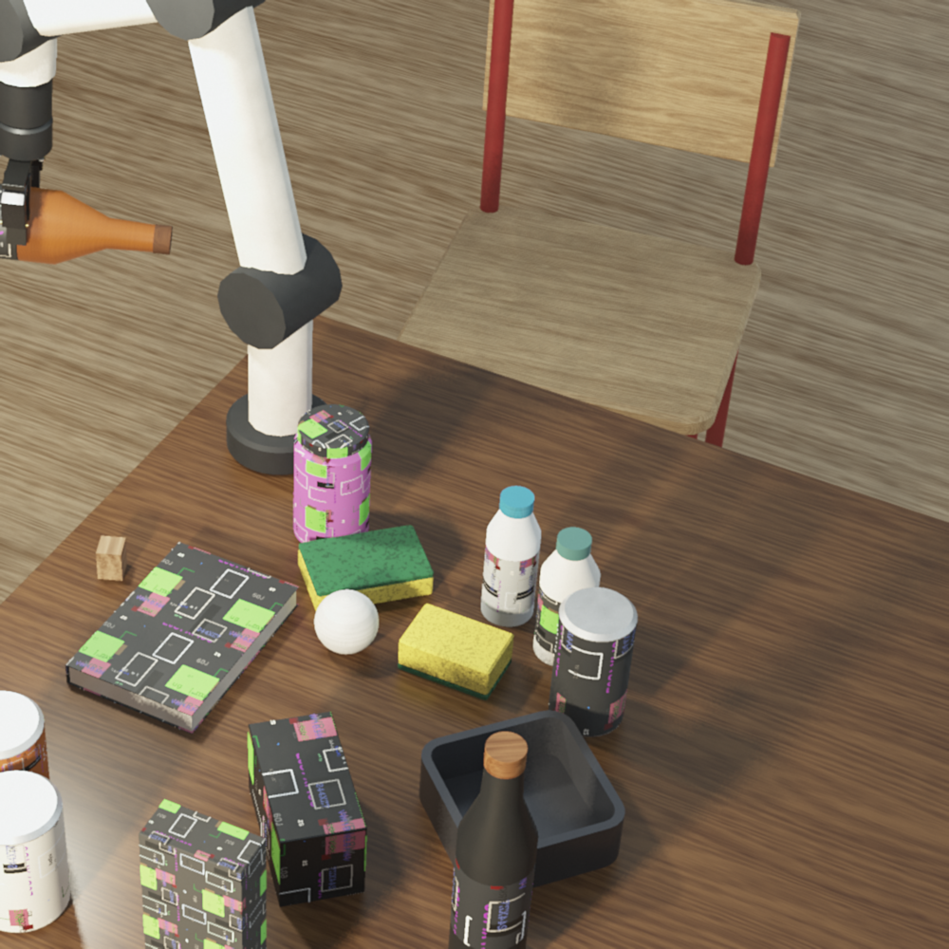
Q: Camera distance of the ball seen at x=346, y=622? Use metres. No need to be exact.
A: 1.9 m
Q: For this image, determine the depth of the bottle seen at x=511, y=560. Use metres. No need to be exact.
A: 1.9 m
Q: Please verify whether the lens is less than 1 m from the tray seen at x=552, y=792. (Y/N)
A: N
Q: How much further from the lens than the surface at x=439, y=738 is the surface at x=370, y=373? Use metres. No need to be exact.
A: 0.5 m
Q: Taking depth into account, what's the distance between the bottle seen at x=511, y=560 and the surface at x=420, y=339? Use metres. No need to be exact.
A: 1.0 m
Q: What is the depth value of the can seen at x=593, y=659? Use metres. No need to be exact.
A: 1.8 m
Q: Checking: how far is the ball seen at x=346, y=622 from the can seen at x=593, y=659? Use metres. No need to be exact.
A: 0.2 m
